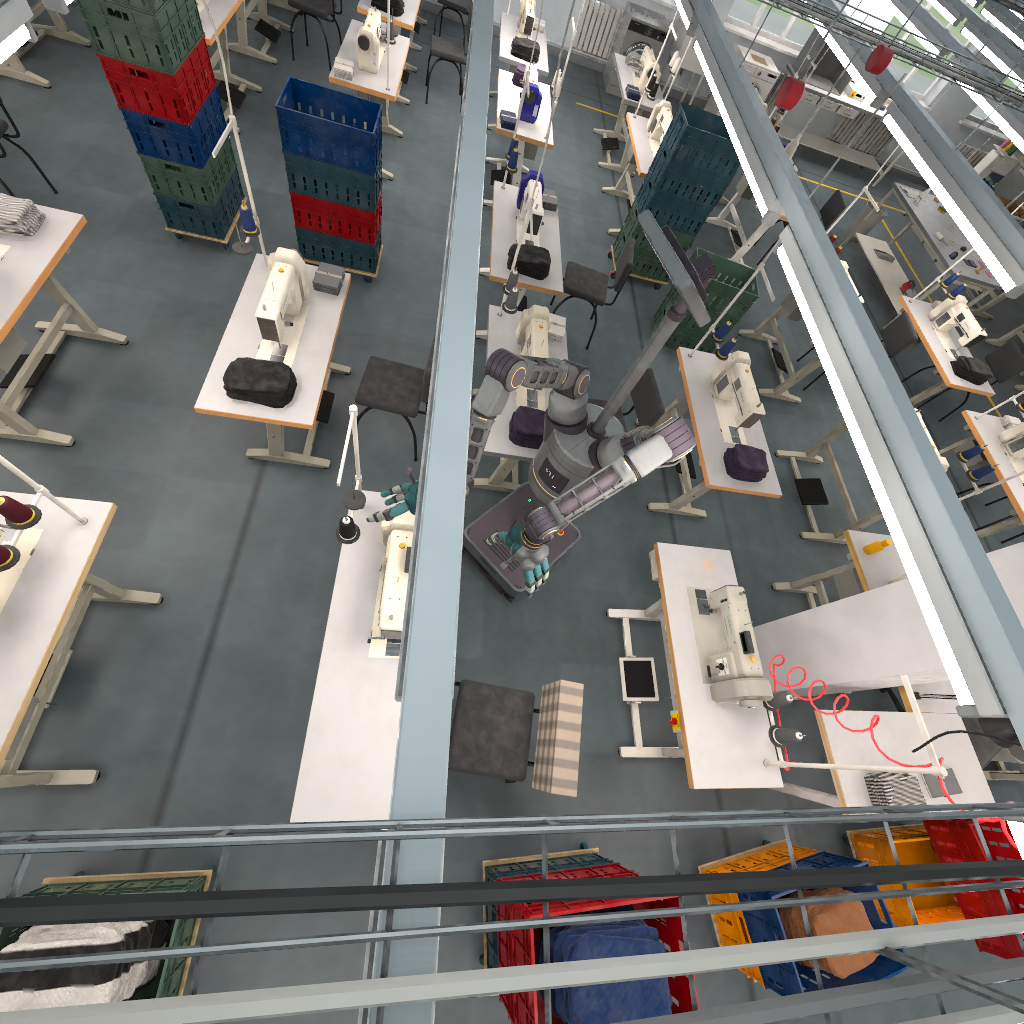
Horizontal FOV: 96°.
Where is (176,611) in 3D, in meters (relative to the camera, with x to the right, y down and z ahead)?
(-1.841, 0.546, 2.521)

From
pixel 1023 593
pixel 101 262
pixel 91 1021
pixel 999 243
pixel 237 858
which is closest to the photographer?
pixel 91 1021

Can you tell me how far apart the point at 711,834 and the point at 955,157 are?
3.454 m

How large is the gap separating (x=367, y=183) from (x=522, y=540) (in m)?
3.209

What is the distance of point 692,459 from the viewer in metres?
3.905

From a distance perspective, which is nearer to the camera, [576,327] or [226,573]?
[226,573]

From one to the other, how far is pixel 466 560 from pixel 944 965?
3.706 metres

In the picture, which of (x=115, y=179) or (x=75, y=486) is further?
(x=115, y=179)

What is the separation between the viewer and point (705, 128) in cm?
400.9

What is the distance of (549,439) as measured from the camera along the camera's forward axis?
2.023 m

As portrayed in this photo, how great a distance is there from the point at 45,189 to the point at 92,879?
15.541 ft

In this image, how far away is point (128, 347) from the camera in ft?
10.323

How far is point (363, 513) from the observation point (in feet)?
7.337

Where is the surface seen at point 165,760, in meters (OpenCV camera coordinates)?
(-1.682, 1.206, 2.231)

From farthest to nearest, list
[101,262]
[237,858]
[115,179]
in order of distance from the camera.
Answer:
[115,179]
[101,262]
[237,858]

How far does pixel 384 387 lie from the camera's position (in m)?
2.925

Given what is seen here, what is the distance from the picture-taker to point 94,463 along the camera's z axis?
2756 millimetres

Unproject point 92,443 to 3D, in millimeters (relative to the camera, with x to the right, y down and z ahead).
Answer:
(-2561, -418, 2805)

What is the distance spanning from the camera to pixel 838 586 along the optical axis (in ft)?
10.210

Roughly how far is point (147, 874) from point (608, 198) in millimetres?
7055

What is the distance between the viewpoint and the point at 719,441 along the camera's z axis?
3.090m

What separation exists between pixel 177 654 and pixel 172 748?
456 mm
